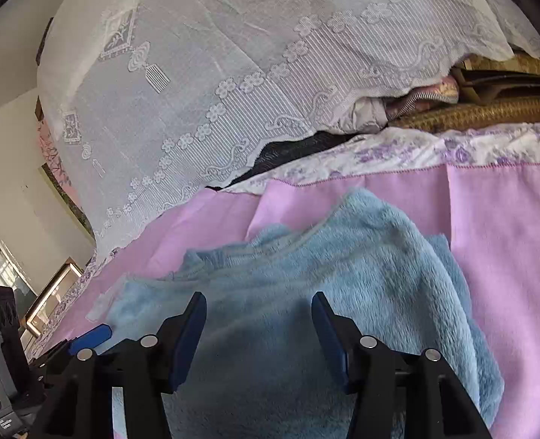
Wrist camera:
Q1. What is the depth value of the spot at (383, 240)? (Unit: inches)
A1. 5 inches, roughly.

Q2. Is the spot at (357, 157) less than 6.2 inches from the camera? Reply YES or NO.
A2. NO

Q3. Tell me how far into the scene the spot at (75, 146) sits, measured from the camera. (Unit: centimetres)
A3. Somewhere near 63 centimetres.

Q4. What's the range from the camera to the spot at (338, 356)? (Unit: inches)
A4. It's about 3 inches away.

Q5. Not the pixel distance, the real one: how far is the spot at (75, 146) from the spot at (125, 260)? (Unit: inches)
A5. Looks like 21 inches.

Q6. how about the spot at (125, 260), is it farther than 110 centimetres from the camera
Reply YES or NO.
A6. NO

